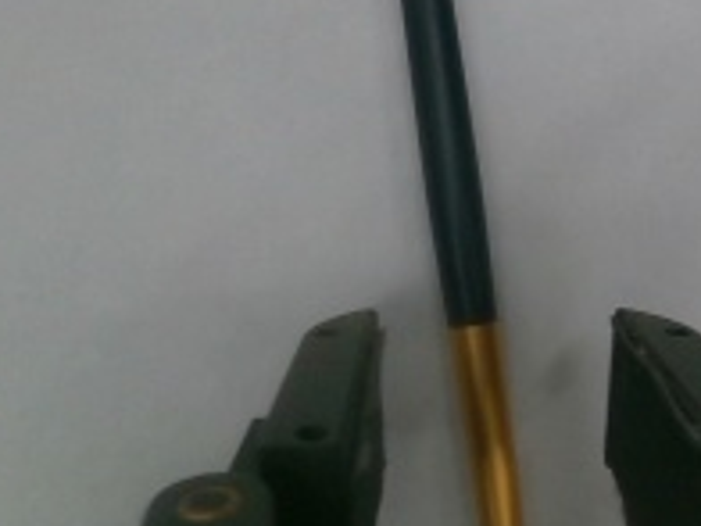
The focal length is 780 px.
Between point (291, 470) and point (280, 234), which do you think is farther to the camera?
point (280, 234)

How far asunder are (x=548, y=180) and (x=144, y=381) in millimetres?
66

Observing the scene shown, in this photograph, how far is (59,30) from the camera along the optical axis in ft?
0.370

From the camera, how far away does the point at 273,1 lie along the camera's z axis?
0.114m

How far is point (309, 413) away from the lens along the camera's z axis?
7.3 cm

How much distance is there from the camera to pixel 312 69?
0.374 ft

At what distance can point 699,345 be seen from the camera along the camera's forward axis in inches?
3.29

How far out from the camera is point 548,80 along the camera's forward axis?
0.377ft

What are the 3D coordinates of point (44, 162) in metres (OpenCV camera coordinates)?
(-0.042, -0.014, 0.113)

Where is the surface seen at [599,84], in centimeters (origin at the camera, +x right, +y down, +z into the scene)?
(3.7, -2.7, 11.5)

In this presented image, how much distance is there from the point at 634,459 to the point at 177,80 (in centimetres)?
7.9

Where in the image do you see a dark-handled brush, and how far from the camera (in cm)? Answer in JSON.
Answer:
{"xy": [452, 166], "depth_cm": 10.9}

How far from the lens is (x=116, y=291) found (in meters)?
0.114

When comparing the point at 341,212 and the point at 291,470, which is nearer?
the point at 291,470

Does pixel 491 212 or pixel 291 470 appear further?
pixel 491 212

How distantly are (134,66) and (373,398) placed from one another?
60 mm

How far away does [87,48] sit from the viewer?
113 millimetres
